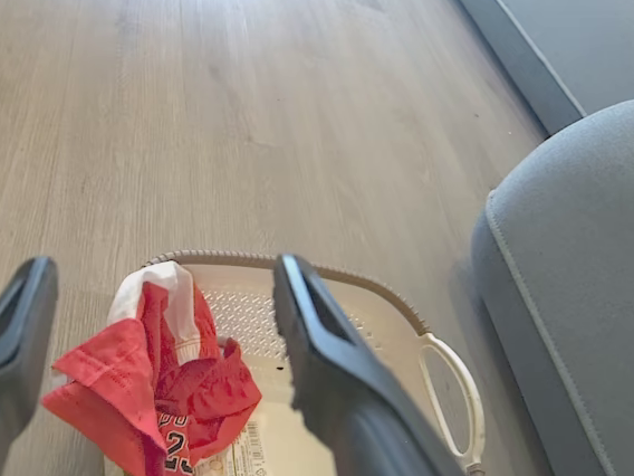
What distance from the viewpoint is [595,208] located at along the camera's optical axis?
2.175ft

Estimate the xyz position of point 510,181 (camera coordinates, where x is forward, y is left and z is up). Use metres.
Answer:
(0.774, -0.240, 0.075)

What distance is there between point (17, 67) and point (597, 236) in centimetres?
74.3

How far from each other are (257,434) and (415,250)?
0.412 metres

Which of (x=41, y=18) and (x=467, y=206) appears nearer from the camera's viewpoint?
(x=41, y=18)

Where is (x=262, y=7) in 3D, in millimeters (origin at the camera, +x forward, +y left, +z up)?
(1106, 111, 478)

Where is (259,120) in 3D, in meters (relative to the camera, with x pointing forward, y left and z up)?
(0.877, 0.094, 0.192)

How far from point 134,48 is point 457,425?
69.4cm

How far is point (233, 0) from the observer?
3.494ft

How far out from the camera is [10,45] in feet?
2.296

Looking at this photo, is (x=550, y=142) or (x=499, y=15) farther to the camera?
(x=499, y=15)

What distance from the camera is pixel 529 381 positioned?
0.717 meters

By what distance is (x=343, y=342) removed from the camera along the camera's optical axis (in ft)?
0.287

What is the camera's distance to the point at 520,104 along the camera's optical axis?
1.378 meters

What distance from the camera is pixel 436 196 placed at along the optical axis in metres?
0.983

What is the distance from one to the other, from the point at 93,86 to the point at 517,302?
2.063 feet

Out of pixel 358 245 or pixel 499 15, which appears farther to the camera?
pixel 499 15

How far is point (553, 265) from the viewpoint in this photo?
2.277ft

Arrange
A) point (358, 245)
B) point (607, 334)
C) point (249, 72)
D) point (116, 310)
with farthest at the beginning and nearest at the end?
point (249, 72)
point (358, 245)
point (607, 334)
point (116, 310)

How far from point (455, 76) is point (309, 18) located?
366 mm

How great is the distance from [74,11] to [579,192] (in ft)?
2.484

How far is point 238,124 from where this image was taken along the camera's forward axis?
0.845 m

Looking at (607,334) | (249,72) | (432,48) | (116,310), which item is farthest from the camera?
(432,48)
